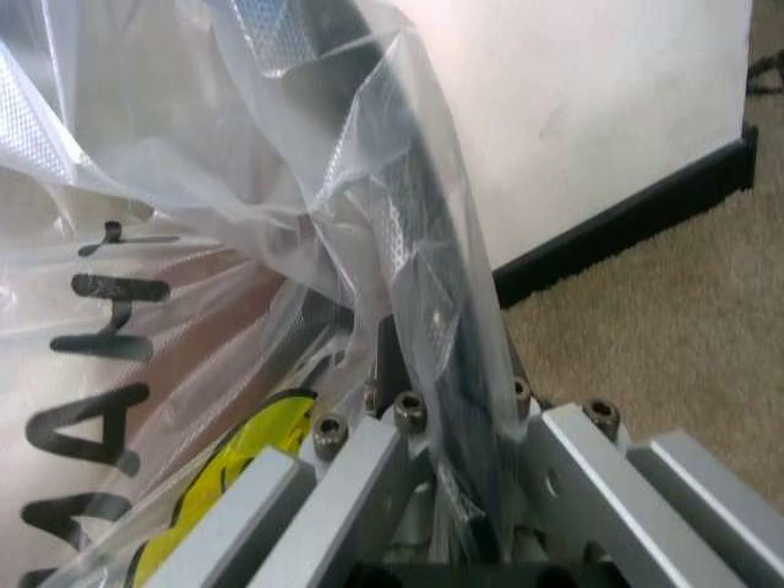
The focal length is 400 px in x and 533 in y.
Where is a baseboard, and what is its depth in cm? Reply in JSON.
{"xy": [698, 186], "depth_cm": 41.8}
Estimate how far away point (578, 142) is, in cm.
39.3
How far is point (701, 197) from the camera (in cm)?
42.4
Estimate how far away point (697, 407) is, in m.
0.348
